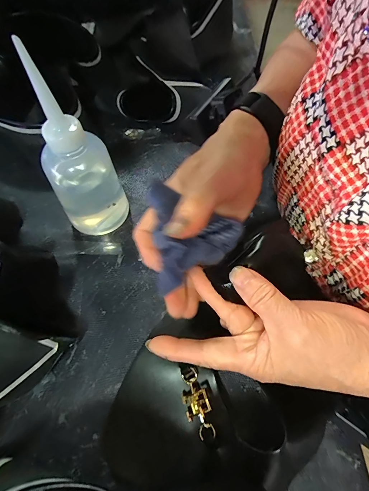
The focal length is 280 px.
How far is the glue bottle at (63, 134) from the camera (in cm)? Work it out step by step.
Edge pixels: (13, 34), (111, 232)
True span ≈ 19.4 cm
Apparent span = √((111 − 13)² + (232 − 34)²) = 221 px
Distance = focal length × true span ÷ apparent span = 280 × 19.4 ÷ 221 = 24.6 cm
